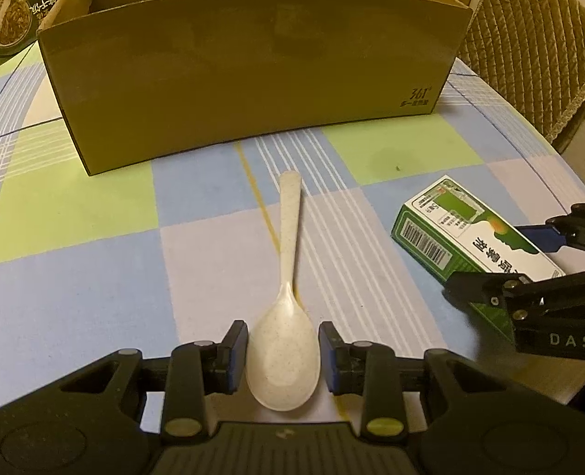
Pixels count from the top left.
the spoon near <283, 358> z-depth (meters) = 0.152
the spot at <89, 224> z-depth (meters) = 0.208
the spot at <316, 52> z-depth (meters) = 0.224
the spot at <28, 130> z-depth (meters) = 0.261
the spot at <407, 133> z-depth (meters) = 0.302
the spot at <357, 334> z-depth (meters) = 0.184
